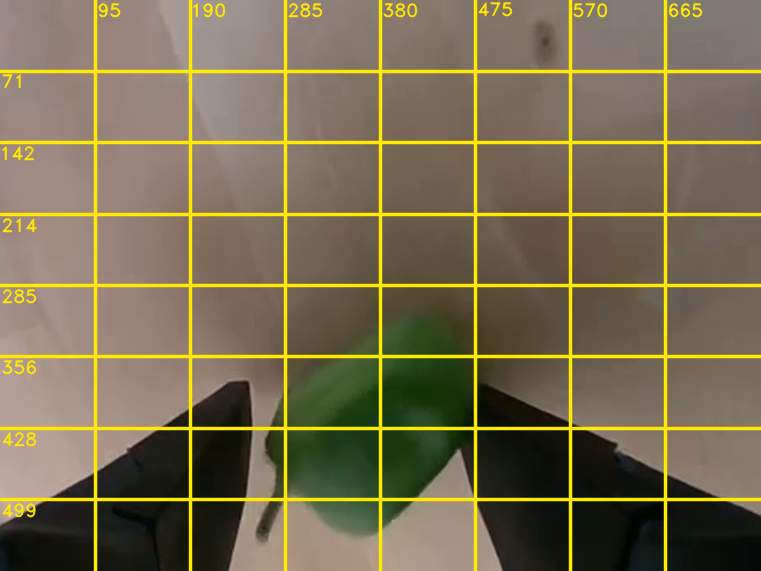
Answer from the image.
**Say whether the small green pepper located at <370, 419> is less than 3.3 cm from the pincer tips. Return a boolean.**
True

